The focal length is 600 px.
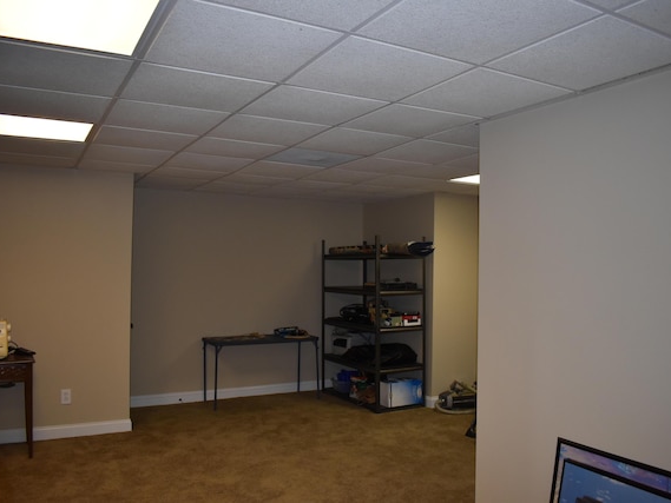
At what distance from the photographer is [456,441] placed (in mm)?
5093

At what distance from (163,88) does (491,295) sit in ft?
6.49

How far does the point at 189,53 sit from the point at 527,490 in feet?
8.51

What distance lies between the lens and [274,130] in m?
3.59

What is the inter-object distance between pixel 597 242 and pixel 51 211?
14.4ft

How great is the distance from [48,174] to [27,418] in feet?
6.58

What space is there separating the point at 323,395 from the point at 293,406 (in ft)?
2.17

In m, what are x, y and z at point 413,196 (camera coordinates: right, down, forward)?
(0.86, -0.61, 6.56)

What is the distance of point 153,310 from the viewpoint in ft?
20.8

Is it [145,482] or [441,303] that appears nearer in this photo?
[145,482]

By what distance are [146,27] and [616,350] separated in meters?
2.30

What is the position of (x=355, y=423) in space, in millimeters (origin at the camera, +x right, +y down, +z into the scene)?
(191, 1628, 5650)

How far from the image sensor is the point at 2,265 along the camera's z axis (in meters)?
5.00

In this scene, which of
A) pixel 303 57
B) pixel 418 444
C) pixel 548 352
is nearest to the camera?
pixel 303 57

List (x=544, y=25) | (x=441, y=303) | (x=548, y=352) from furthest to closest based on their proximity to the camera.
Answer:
(x=441, y=303)
(x=548, y=352)
(x=544, y=25)

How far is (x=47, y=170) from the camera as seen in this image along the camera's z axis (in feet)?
16.9

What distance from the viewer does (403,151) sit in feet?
13.6

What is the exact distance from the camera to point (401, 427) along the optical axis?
18.2ft

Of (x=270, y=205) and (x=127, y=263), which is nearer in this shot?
(x=127, y=263)

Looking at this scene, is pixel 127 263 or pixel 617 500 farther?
pixel 127 263

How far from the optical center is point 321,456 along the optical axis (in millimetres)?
4695

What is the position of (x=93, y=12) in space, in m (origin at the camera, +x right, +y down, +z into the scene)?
(-0.82, -0.82, 2.06)

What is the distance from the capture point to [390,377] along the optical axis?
6.62 meters
